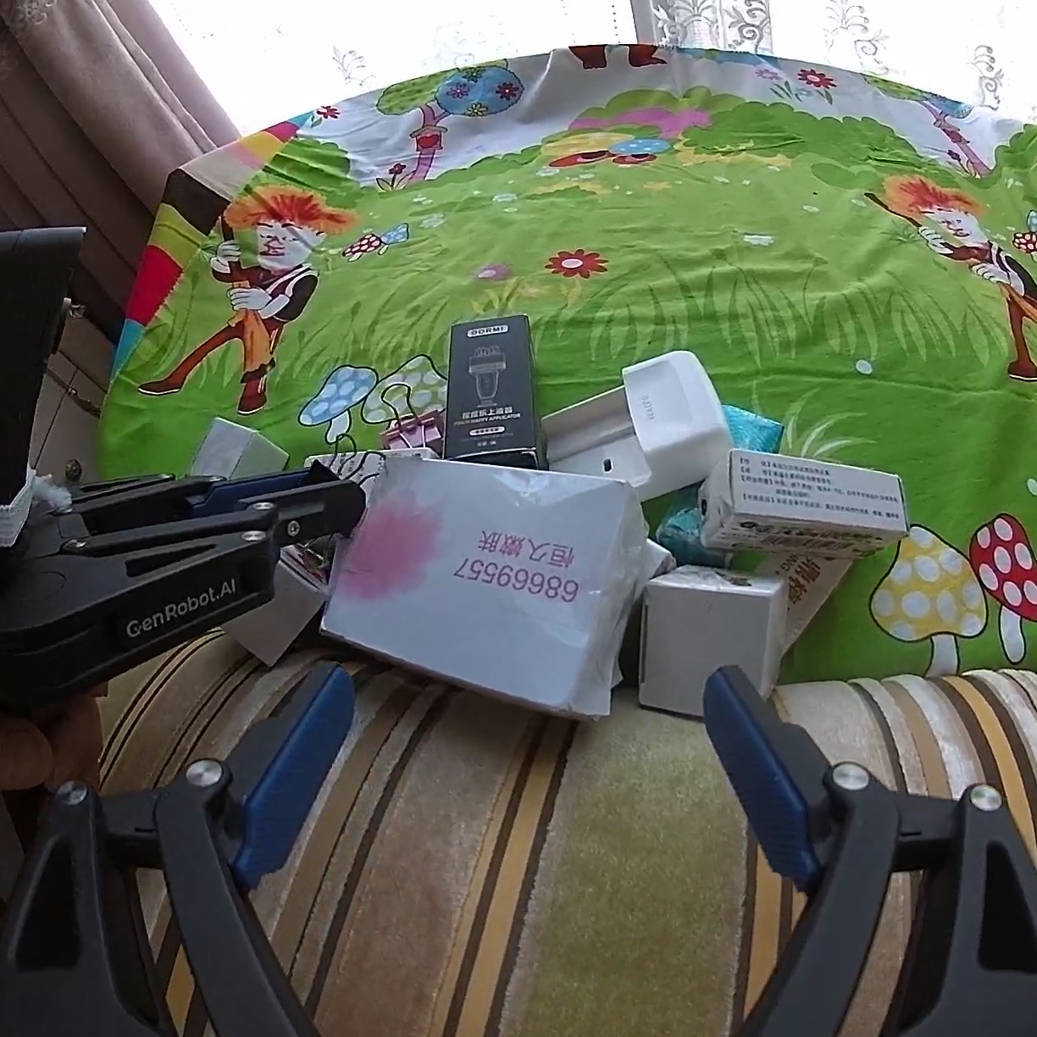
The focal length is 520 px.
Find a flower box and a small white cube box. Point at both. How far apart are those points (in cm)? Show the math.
Flower box: pixel (487, 575), depth: about 14.3 cm
Small white cube box: pixel (707, 634), depth: about 14.6 cm
Gap in the image plane: about 6.7 cm
Depth gap = 14.6 - 14.3 = 0.3 cm
Straight-line distance = sqrt(gap in the image plane^2 + depth gap^2) = sqrt(6.7^2 + 0.3^2) = 6.7 cm
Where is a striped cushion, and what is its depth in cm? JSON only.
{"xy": [522, 845], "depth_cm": 11.5}
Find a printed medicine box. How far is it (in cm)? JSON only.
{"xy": [811, 501], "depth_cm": 15.2}
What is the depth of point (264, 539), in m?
0.120
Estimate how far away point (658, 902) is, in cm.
9.6
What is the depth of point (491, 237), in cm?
34.5
